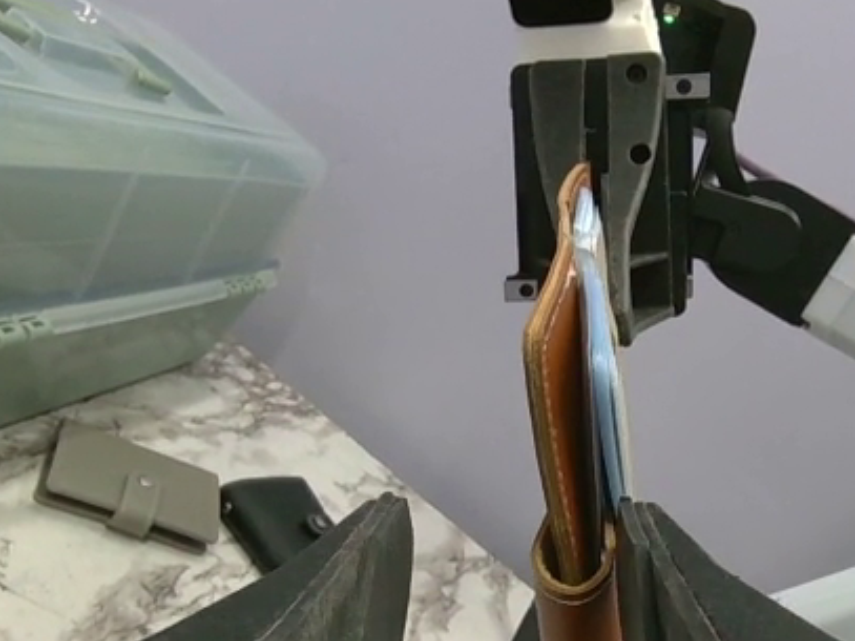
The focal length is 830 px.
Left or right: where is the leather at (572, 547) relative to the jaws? right
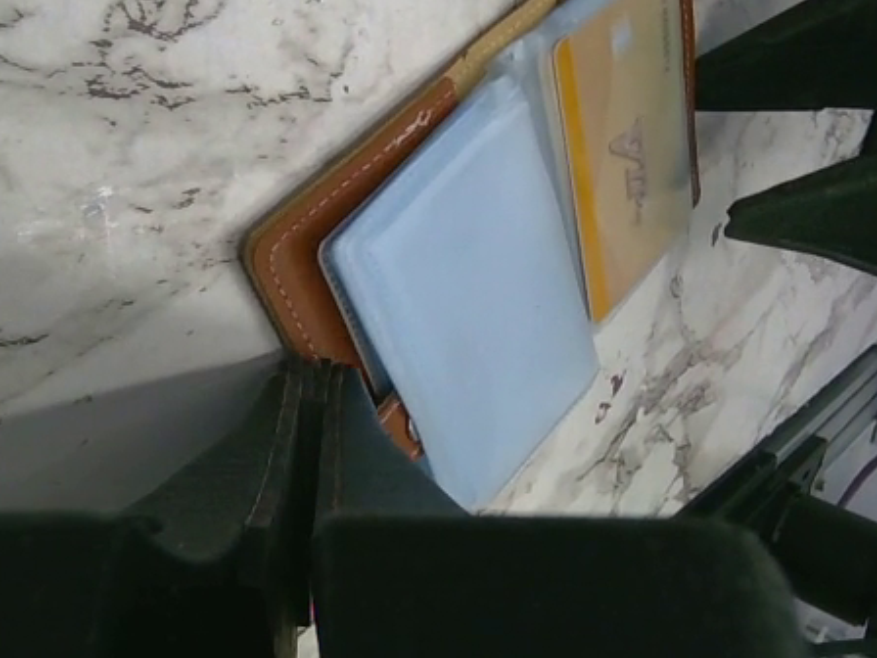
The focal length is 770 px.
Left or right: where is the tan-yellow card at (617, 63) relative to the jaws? right
